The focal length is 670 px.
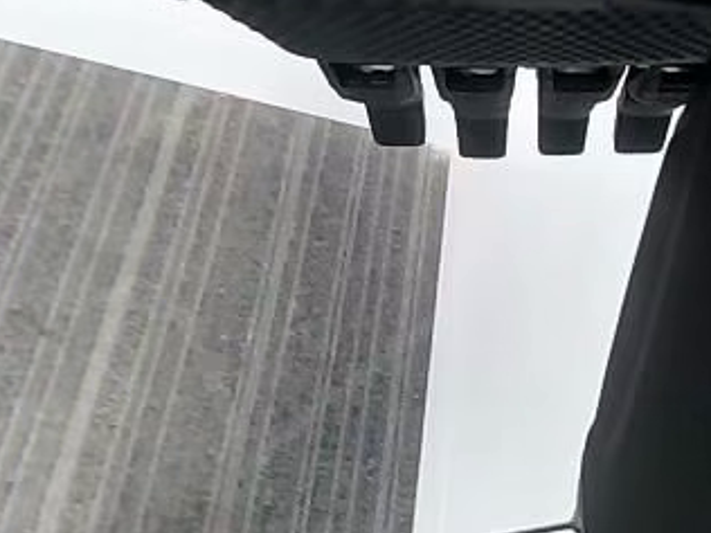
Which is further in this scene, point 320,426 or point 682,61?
point 320,426

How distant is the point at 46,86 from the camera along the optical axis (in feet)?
2.30

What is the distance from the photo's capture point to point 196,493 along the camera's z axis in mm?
590

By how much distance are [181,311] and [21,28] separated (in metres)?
0.32

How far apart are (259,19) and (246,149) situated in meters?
0.65

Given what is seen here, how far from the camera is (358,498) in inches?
23.78

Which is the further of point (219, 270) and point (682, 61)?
point (219, 270)

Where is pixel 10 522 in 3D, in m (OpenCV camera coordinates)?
(-0.238, 0.181, 0.567)

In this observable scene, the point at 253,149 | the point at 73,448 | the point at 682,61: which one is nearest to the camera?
the point at 682,61

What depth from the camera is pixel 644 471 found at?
0.198 feet

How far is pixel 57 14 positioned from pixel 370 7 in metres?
0.71

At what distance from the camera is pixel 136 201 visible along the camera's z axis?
673 mm

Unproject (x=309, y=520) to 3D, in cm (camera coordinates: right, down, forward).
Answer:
(-3.4, 20.8, 59.3)

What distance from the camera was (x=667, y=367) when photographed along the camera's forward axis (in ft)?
0.19

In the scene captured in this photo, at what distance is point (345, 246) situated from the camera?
691 millimetres

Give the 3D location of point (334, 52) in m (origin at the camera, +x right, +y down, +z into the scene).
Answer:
(-0.003, -0.026, 0.082)

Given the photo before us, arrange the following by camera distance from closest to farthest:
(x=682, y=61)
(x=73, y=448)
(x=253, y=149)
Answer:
(x=682, y=61), (x=73, y=448), (x=253, y=149)

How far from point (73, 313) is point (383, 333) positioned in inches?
10.00

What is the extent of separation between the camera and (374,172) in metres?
0.73

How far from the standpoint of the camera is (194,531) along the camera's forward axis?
1.903ft

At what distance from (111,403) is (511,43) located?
586 mm

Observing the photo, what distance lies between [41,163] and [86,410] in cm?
22.5
